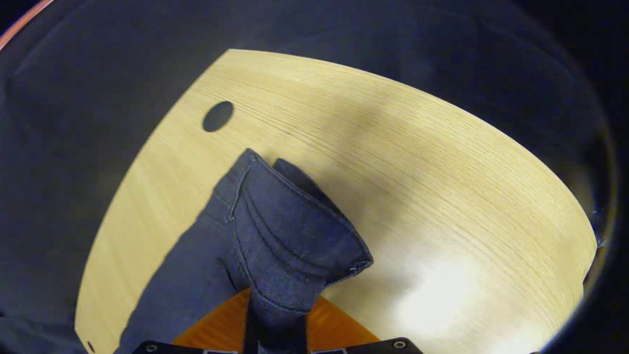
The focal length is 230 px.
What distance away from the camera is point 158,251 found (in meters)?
0.251

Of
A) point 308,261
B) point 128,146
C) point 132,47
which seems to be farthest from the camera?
point 128,146

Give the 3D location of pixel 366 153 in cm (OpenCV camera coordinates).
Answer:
(5.2, -2.7, 22.3)

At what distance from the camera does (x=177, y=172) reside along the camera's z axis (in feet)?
0.976

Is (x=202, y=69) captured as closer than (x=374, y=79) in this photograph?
No

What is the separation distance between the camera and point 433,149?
20.2 centimetres

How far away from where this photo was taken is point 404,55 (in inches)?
18.81

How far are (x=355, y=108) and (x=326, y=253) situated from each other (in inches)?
7.11

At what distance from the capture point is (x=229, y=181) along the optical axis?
0.825 feet

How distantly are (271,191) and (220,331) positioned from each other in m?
0.155

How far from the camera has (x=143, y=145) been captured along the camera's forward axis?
372 mm

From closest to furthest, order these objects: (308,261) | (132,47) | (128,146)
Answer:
(308,261), (132,47), (128,146)

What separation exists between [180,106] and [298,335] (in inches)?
18.19

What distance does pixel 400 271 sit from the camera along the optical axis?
16.8 centimetres

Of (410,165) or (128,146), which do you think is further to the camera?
(128,146)

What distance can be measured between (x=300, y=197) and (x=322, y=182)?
33 millimetres

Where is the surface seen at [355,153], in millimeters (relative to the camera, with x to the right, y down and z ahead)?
(42, -26, 226)

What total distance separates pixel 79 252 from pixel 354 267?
615 mm

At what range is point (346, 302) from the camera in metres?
0.169

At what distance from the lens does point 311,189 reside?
21.9cm

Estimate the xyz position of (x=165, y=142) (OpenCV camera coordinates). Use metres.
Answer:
(-0.261, -0.077, 0.341)

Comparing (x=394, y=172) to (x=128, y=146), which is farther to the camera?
(x=128, y=146)

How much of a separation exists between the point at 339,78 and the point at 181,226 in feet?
1.006
